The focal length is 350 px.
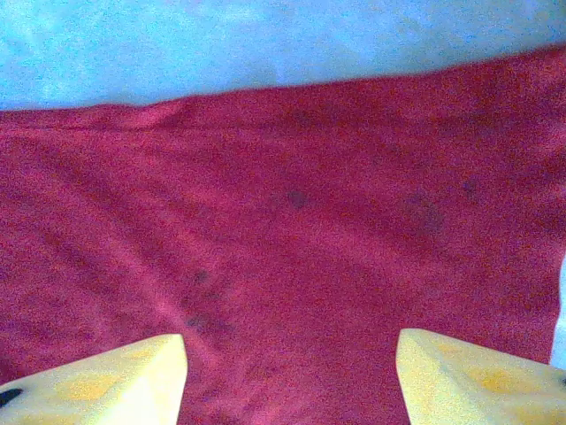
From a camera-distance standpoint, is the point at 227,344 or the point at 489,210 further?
the point at 227,344

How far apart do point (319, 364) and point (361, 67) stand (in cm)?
14.8

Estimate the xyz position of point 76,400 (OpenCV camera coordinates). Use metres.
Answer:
(-0.038, 0.034, 0.062)

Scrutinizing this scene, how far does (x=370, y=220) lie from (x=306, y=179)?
0.036 m

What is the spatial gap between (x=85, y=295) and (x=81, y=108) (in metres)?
0.098

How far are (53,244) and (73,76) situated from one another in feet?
0.287

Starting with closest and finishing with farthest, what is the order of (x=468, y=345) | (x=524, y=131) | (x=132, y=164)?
1. (x=468, y=345)
2. (x=524, y=131)
3. (x=132, y=164)

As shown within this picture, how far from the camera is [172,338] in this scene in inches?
3.39

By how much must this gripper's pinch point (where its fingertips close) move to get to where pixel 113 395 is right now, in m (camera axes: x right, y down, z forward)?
(-0.033, -0.003, -0.031)

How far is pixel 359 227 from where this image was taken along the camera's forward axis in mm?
166

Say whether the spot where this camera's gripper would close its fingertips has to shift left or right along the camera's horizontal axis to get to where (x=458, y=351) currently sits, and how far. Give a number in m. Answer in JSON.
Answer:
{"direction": "right", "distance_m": 0.036}

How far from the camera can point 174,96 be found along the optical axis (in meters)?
0.164

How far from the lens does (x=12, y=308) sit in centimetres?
19.2

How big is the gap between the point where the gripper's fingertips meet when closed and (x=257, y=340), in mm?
95

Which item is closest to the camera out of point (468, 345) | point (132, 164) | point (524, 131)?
point (468, 345)

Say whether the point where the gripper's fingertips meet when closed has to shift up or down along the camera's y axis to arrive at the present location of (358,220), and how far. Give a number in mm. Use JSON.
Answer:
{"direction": "up", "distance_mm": 33}

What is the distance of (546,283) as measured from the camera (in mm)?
159

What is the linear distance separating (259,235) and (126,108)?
0.089 meters

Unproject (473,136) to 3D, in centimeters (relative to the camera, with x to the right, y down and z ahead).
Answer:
(8.4, -3.4, 15.2)

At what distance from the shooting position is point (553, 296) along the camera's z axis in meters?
0.160

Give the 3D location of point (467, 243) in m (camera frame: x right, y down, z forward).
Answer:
(0.086, 0.015, 0.161)

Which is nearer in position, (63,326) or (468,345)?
(468,345)

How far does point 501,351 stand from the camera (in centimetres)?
16.7

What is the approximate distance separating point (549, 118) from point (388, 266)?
94mm

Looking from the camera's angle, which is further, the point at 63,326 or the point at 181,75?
the point at 63,326

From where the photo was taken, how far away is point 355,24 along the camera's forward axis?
0.151m

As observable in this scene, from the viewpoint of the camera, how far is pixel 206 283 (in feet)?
0.586
